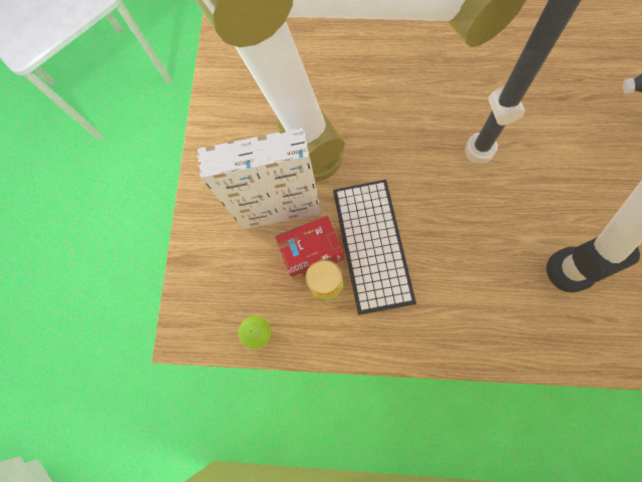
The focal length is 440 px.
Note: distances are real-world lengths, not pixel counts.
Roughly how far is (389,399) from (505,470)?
16.45 inches

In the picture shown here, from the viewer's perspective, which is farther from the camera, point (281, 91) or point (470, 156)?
point (470, 156)

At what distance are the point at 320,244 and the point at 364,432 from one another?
83.4 centimetres

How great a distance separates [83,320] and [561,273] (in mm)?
1586

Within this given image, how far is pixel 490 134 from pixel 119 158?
4.876ft

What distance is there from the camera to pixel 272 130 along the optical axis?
1.110 metres

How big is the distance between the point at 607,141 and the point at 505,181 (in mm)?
264

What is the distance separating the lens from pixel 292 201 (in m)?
0.931

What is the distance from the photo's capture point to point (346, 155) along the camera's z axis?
107.6 centimetres

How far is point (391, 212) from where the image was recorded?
101.4 cm

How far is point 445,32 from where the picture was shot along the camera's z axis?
1149 millimetres

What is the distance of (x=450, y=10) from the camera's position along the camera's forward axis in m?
0.639

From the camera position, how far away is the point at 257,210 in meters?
0.944

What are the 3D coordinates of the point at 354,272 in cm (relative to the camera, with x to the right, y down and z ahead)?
(7.5, 7.1, 97.9)

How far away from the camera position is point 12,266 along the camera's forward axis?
171.7 cm

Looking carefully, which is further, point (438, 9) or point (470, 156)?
point (470, 156)

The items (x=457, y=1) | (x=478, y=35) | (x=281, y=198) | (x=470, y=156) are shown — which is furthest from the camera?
(x=470, y=156)

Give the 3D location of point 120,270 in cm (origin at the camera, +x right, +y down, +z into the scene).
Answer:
(-76.9, 11.4, 168.0)

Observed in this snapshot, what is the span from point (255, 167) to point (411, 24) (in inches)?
27.76

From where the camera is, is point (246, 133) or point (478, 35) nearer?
point (478, 35)

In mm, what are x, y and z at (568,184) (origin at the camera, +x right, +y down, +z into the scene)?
(575, -132, 1015)

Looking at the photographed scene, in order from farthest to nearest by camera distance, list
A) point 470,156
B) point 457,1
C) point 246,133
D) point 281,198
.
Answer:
point 246,133 > point 470,156 > point 281,198 > point 457,1

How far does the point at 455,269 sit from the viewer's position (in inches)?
38.64
